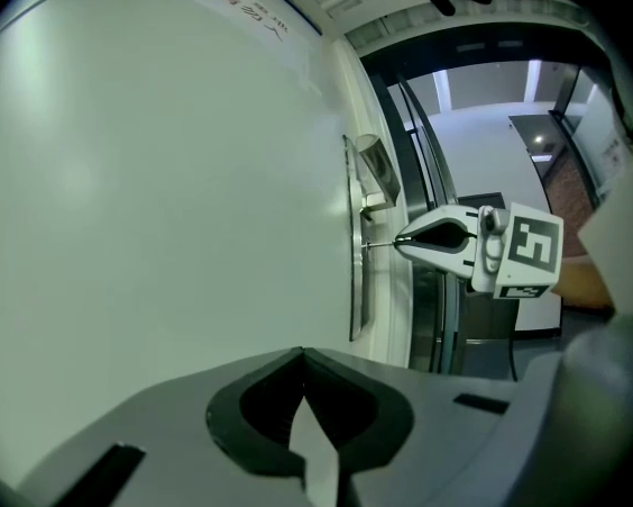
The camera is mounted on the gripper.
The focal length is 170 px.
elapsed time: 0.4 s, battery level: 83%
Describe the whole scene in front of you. A large pale door or panel fills the left side, with a metal handle and lock plate along its edge. A white gripper with a black-and-white marker reaches in from the right and holds a thin metal piece at the plate, while your own dark-tipped jaws are at the bottom. Behind it are a dark-framed glass opening, white walls and a patch of brick.
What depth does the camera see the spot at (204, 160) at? Depth: 87 millimeters.
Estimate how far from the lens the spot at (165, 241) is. Somewhere near 67 millimeters.
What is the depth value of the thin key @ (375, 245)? About 271 millimeters.
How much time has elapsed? The elapsed time is 0.4 s.
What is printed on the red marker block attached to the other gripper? The marker block isn't red; it is white with a dark square pattern printed on it.
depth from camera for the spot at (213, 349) It's roughly 80 millimeters from the lens.
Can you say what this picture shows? A white hand-held gripper holds a thin metal piece against the metal lock plate of a white door, seen from above another gripper's jaws.
